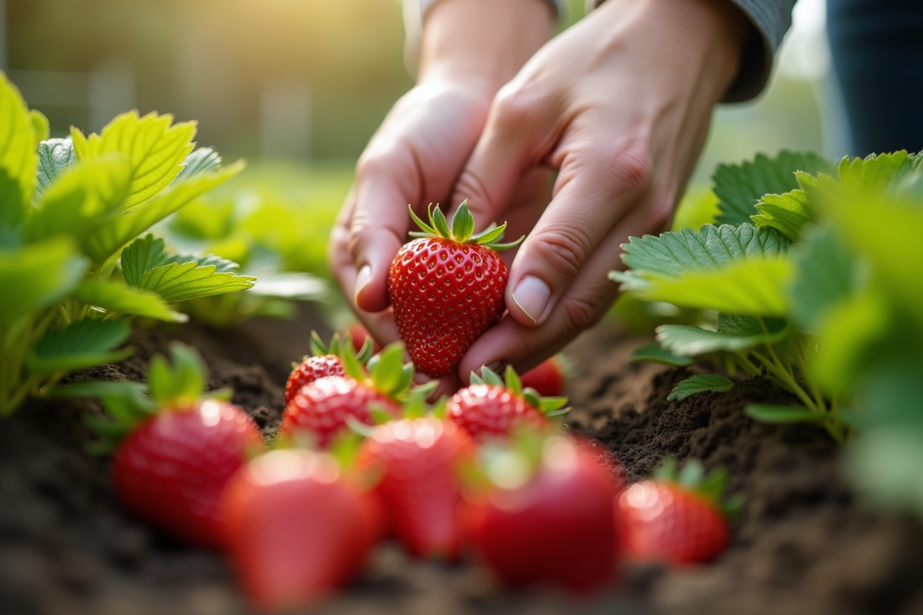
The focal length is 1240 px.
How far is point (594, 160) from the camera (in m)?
0.473
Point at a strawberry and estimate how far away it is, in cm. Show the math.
Position in the image: (174, 447)
Edge pixels: (151, 359), (199, 545)
Apparent size = √((199 - 151)² + (545 - 359)²) = 192 px
Actual size ≈ 5.1 cm
Distance = focal length × actual size / apparent size = 1240 × 5.1 / 192 = 32.9 cm
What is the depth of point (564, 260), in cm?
46.3
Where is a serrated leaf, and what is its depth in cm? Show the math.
Position in the image: (726, 287)
Edge pixels: (614, 278), (788, 286)
Apparent size = √((788 - 614)² + (286 - 278)²) = 174 px
Actual size ≈ 4.6 cm
Distance = focal length × actual size / apparent size = 1240 × 4.6 / 174 = 32.8 cm
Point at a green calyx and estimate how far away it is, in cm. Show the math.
Position in the image: (142, 396)
Edge pixels: (84, 420), (204, 371)
Apparent size = √((204 - 84)² + (420 - 371)²) = 130 px
Actual size ≈ 3.5 cm
Distance = focal length × actual size / apparent size = 1240 × 3.5 / 130 = 33.4 cm
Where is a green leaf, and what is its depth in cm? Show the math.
Position in the image: (697, 250)
Edge pixels: (623, 261), (785, 237)
Apparent size = √((785 - 623)² + (261 - 237)²) = 164 px
Actual size ≈ 5.4 cm
Distance = focal length × actual size / apparent size = 1240 × 5.4 / 164 = 40.8 cm
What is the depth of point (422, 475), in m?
0.319
